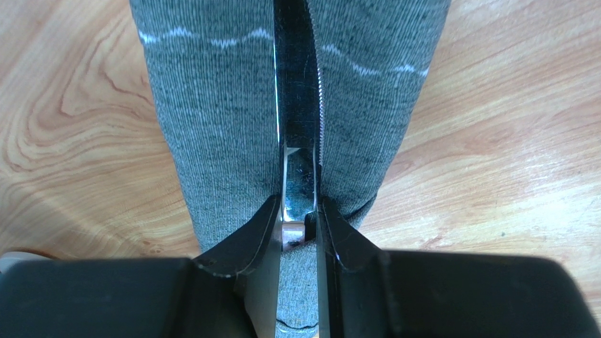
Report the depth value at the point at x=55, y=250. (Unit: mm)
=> It's roughly 259 mm from the lens.
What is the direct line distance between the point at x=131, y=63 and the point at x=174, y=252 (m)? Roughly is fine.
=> Roughly 0.15 m.
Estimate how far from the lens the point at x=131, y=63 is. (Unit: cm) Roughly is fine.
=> The camera is 13 cm from the point at x=131, y=63.
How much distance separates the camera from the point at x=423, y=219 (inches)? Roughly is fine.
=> The depth is 7 in.
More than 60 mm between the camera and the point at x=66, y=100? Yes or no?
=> yes
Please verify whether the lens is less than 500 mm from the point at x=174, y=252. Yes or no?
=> yes
